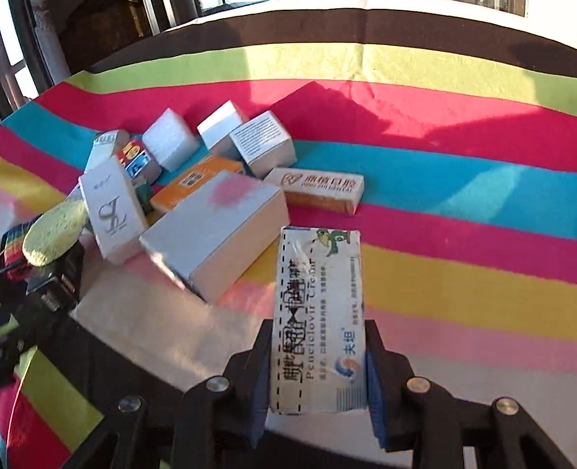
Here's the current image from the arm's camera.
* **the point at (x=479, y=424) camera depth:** 2.2 inches.
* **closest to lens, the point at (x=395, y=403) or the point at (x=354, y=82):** The point at (x=395, y=403).
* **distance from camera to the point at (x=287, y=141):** 9.4 inches.
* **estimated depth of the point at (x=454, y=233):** 7.3 inches.
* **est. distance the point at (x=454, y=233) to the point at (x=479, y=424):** 6.1 inches.
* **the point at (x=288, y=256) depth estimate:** 4.7 inches.
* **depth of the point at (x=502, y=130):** 8.3 inches.
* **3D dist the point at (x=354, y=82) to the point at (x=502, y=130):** 5.7 inches.
